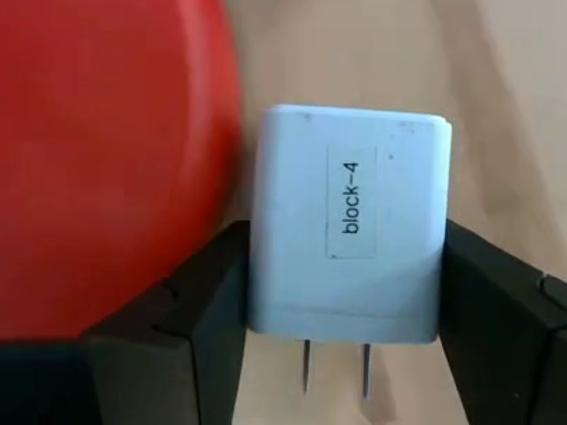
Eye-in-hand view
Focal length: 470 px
Judging by the image, how wide do you think the small charger block @ x=351, y=164 is? A rough figure will do. Say it as you would aloud.
=> four centimetres
What's the range from the camera to the small charger block @ x=351, y=164? A rough figure will do. Say it as you would aloud.
=> nine centimetres
